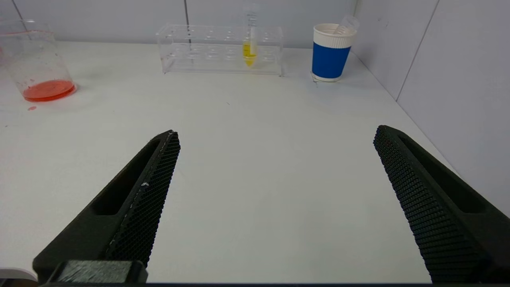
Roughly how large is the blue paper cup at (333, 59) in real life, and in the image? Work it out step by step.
Physical size ≈ 11.1 cm
Endpoints: (332, 81), (335, 24)
Size in pixels = √((335 - 332)² + (81 - 24)²) = 57 px
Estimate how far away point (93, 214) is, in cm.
7.7
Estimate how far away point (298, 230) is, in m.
0.24
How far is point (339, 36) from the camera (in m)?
0.44
